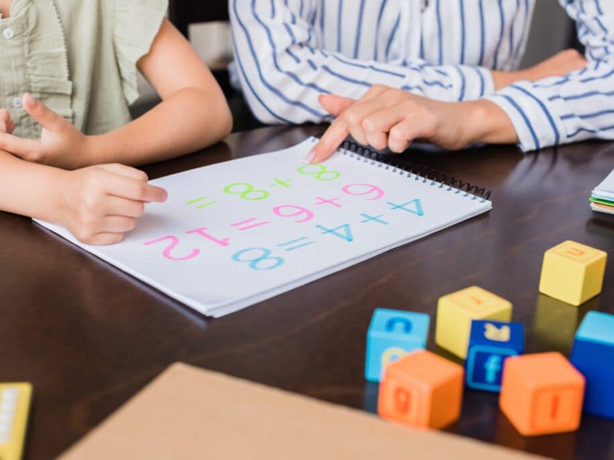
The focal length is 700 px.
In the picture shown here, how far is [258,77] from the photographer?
40.2 inches

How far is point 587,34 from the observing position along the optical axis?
112 cm

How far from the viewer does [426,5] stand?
3.71 feet

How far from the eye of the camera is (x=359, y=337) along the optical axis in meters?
0.46

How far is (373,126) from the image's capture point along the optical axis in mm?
797

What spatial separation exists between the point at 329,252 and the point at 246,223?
96mm

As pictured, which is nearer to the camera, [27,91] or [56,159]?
[56,159]

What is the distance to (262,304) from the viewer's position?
19.9 inches

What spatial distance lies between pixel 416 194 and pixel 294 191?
0.41 feet

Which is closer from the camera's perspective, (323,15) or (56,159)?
(56,159)

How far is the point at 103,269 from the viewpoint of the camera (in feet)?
1.82

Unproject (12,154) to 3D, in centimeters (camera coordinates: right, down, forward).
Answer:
(-30, -8, 72)

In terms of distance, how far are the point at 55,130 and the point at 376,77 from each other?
49 centimetres

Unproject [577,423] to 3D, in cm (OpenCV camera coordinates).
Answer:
(15, 11, 38)

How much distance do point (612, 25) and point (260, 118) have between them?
0.56 m

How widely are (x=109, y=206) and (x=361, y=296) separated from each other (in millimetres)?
225

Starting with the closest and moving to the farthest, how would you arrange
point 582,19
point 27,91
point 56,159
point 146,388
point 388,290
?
1. point 146,388
2. point 388,290
3. point 56,159
4. point 27,91
5. point 582,19

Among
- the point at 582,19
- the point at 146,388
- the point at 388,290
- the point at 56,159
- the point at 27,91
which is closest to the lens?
the point at 146,388

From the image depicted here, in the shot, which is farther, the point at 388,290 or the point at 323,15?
the point at 323,15

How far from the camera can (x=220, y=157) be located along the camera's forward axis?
0.84m

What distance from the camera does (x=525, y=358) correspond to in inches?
15.3

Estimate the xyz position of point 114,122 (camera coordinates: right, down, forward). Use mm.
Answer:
(-289, -161, 1050)

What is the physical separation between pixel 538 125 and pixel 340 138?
0.28 metres
